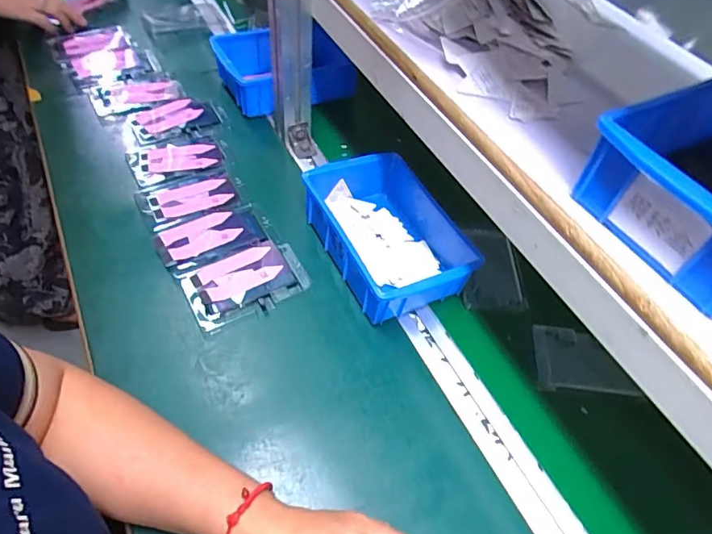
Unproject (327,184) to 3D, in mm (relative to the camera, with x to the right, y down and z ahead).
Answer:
(-35, -103, 607)

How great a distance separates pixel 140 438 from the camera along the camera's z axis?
0.385 metres

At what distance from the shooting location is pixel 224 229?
1.909 feet

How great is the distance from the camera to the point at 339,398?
1.545 ft

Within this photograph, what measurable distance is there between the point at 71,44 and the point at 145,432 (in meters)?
0.706

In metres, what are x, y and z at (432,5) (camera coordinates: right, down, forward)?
(0.065, -0.222, 0.412)

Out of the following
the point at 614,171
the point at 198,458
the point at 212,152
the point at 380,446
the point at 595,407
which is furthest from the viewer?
the point at 212,152

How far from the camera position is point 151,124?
689 mm

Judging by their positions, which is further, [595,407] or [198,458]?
[595,407]

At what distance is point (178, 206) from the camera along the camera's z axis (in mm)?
604

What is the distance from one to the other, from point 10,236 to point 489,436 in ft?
3.389

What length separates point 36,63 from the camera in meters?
0.789

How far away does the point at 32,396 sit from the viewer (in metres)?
0.358

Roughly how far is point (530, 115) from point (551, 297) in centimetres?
23.4

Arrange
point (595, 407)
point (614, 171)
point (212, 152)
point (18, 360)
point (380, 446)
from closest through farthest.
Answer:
point (614, 171) < point (18, 360) < point (380, 446) < point (595, 407) < point (212, 152)

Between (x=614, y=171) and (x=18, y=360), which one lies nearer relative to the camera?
(x=614, y=171)

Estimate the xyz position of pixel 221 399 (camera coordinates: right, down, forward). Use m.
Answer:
(-0.128, 0.126, 0.466)

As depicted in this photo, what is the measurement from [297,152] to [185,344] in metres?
0.322

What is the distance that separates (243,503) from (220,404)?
121 mm

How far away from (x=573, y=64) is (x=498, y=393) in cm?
33.9

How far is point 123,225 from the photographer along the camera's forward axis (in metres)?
0.590

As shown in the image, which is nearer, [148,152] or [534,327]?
[534,327]

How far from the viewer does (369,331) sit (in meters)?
0.523
